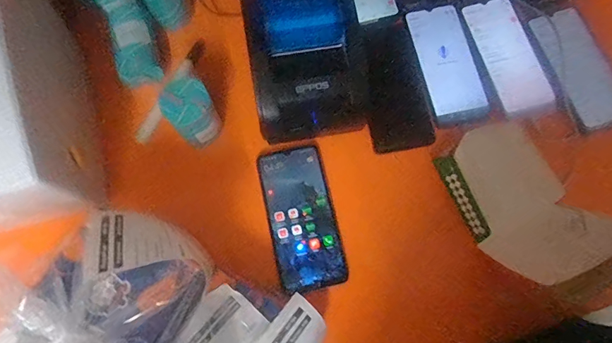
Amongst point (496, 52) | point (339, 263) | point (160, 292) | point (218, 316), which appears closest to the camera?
point (160, 292)

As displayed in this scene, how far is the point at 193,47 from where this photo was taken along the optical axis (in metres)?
0.49

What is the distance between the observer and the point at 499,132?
0.45m

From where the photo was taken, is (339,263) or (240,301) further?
(339,263)

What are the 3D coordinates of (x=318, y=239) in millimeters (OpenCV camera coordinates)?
(13, 74, 438)

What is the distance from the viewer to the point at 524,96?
0.46 m

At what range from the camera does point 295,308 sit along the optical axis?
0.38m

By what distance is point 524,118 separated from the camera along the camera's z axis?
0.45 metres

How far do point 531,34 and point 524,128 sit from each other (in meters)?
0.13

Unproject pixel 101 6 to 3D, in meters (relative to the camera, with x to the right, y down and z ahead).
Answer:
(-0.231, -0.187, 0.443)

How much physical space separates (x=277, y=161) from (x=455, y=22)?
0.28 metres

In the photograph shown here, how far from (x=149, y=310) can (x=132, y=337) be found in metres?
0.02

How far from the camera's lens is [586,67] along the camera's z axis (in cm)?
44.0

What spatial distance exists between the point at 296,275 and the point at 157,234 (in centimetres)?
15.0

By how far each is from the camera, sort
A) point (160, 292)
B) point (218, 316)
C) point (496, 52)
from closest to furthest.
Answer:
point (160, 292) → point (218, 316) → point (496, 52)

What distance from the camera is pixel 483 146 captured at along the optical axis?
1.492 feet

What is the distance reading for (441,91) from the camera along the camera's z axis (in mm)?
479

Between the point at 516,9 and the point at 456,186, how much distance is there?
25.9cm

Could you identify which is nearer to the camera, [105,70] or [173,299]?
[173,299]

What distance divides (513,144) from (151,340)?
41.0 centimetres

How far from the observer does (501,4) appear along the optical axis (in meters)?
0.48

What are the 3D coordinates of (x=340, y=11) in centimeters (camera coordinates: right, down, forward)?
(3.9, -17.9, 43.5)
